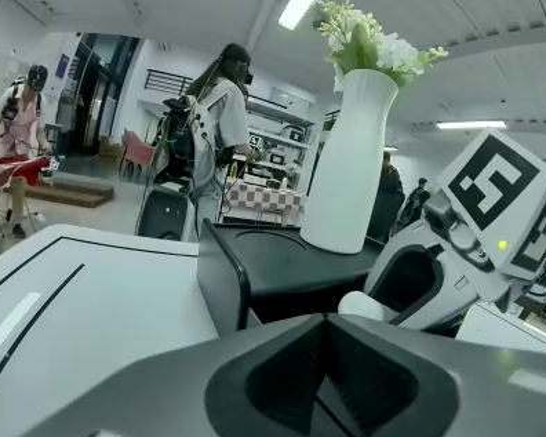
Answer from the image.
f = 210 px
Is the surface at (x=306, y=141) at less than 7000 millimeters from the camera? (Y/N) Y.
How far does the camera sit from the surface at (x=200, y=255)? Estimated at 24.7 centimeters.
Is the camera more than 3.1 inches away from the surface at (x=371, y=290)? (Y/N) Y.
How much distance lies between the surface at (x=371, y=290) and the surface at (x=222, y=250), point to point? Somewhere around 14.4 centimeters.
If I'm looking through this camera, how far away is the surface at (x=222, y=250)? 17.2 centimeters, roughly.
